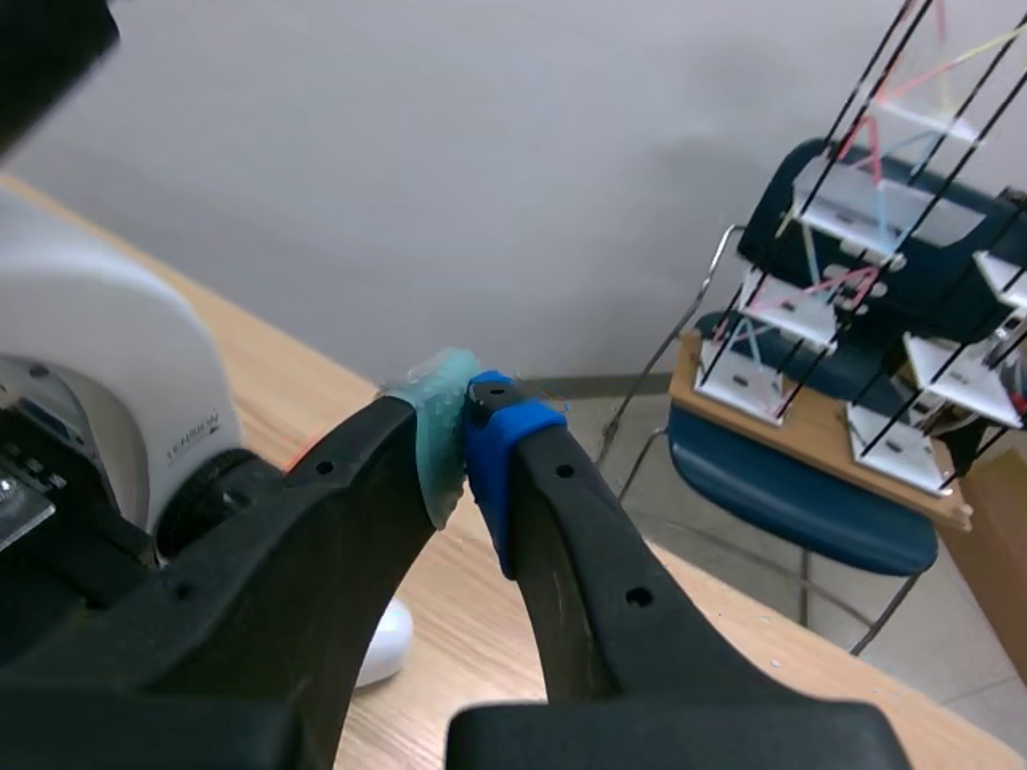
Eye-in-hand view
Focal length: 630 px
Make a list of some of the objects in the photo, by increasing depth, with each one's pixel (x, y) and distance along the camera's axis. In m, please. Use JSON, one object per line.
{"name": "white plastic device", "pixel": [101, 353], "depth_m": 0.187}
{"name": "white rounded object", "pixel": [392, 640], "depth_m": 0.331}
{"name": "wooden board", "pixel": [474, 642], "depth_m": 0.384}
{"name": "white plastic device", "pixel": [769, 300], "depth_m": 1.004}
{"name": "wooden board", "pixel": [814, 432], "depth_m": 1.073}
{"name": "blue chair", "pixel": [939, 291], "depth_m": 1.082}
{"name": "white plastic device", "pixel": [737, 380], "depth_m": 1.103}

